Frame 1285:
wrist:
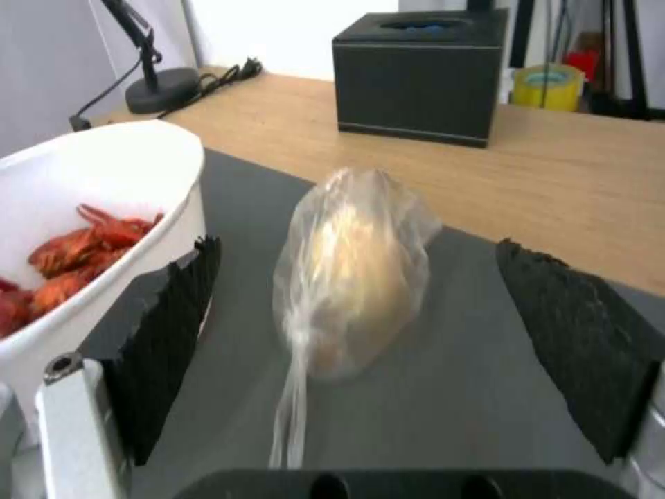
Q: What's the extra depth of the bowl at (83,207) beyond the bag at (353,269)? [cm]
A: 12.0cm.
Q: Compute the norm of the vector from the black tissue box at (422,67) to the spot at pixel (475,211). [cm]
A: 16.7cm.
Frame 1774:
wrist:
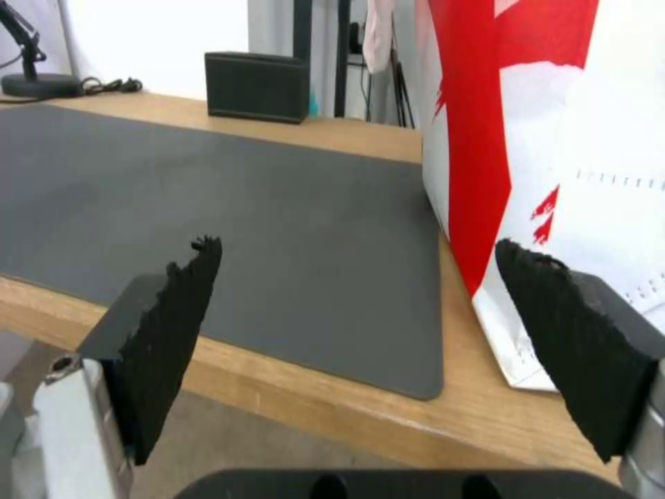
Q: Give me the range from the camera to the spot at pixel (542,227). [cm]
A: 19.0cm.
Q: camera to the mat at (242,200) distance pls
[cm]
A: 39.6cm.
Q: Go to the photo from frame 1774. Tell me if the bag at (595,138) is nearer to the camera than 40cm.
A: Yes.
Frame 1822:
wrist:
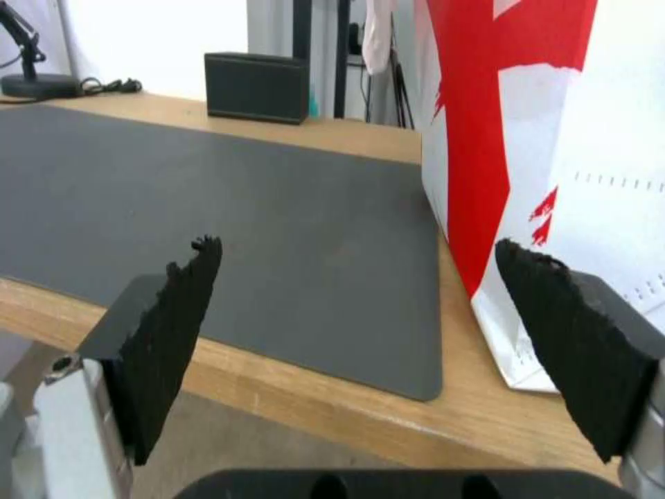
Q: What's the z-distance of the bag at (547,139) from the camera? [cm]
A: 17.5cm.
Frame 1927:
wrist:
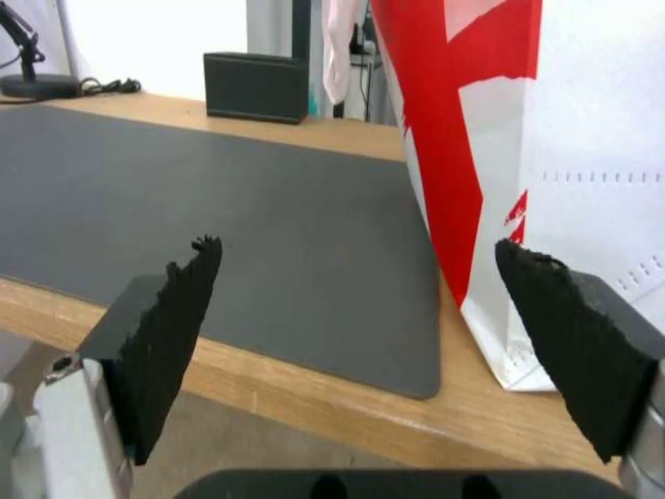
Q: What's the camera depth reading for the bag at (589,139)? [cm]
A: 17.2cm.
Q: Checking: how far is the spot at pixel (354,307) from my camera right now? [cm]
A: 26.1cm.
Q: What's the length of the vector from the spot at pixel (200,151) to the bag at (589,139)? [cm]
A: 50.4cm.
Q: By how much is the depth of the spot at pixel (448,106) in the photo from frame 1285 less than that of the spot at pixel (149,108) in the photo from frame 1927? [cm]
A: 34.9cm.
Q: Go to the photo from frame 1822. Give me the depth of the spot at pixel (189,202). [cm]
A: 38.5cm.
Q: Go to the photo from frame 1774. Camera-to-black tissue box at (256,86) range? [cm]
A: 70.4cm.
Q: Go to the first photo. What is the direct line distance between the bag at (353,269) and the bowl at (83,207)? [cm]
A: 29.3cm.
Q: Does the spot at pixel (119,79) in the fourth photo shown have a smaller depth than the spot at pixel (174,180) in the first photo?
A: No.
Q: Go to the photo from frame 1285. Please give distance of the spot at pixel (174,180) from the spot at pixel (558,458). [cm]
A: 33.8cm.
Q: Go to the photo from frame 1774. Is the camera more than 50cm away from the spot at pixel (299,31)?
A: Yes.
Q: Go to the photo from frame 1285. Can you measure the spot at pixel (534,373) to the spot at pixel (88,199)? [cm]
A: 40.9cm.
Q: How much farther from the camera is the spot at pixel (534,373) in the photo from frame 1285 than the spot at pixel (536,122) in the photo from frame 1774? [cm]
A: 2.9cm.
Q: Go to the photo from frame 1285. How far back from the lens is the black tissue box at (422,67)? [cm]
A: 40.8cm.
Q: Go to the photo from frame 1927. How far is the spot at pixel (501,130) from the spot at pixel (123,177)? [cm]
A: 43.7cm.
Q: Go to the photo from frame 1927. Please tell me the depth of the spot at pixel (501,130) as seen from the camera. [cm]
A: 18.2cm.
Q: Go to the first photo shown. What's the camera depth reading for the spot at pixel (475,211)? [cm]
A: 32.1cm.
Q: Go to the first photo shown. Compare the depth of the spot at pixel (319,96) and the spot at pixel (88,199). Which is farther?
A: The spot at pixel (319,96).
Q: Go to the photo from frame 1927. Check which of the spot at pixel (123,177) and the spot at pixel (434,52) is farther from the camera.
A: The spot at pixel (123,177).
